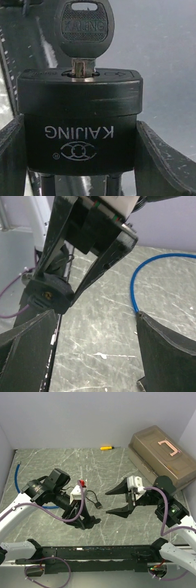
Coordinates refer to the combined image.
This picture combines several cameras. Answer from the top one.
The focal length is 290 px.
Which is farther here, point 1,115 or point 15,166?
point 1,115

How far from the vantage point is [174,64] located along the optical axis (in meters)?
0.555

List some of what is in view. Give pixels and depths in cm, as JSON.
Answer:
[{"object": "key", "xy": [83, 28], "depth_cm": 12.7}, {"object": "black padlock", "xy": [80, 97], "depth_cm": 12.3}]

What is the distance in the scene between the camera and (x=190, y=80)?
22.06 inches

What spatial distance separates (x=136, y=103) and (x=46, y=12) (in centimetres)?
38.6

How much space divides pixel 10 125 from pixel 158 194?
71 mm

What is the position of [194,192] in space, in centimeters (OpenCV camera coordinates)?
(2.1, 2.0, 6.2)

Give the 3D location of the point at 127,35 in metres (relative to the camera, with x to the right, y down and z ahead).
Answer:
(0.055, -0.114, 0.530)

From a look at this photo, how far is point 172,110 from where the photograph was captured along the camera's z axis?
0.520m

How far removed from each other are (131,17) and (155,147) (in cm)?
47.4

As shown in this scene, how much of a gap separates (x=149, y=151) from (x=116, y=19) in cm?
45.4

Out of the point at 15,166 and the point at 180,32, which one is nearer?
the point at 15,166

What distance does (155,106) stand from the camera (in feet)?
1.664

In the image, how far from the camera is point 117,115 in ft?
0.422

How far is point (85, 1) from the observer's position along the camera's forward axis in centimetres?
12.5

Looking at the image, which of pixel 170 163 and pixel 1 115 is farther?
pixel 1 115

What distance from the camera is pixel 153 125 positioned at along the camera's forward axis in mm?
494

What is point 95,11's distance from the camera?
12.6 cm
